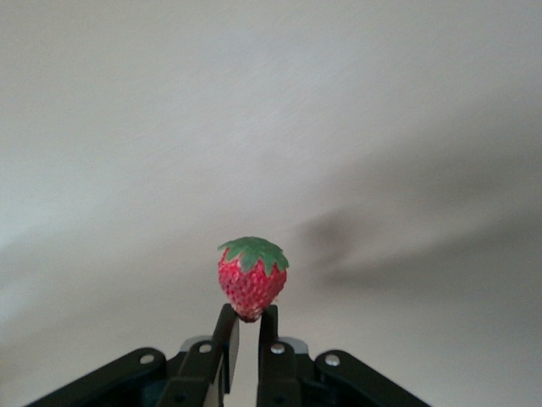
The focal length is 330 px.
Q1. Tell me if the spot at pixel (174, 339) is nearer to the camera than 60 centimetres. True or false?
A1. true

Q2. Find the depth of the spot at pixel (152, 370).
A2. Depth: 10.5 centimetres.

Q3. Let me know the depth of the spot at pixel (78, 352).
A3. That's 30.9 centimetres.

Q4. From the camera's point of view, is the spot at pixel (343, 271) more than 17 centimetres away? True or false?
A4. true

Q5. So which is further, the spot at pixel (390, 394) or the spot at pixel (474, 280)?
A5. The spot at pixel (474, 280), I'd say.

